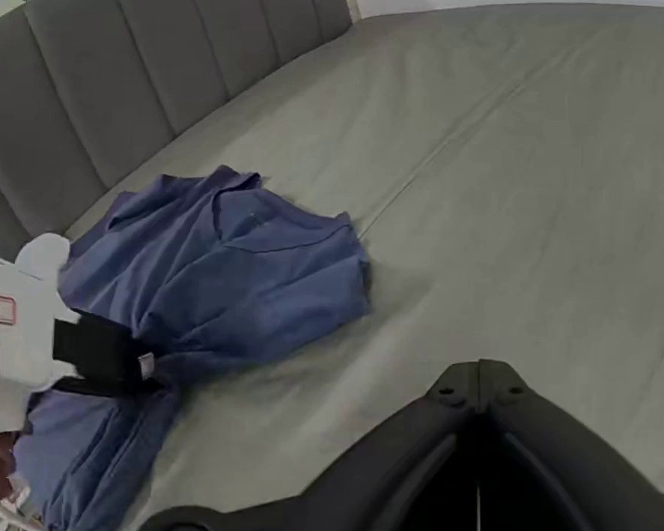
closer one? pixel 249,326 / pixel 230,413 pixel 230,413
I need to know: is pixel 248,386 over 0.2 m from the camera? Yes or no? Yes.
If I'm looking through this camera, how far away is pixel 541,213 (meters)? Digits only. 0.317
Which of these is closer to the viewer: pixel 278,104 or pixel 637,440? pixel 637,440
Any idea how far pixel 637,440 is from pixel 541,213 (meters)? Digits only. 0.202
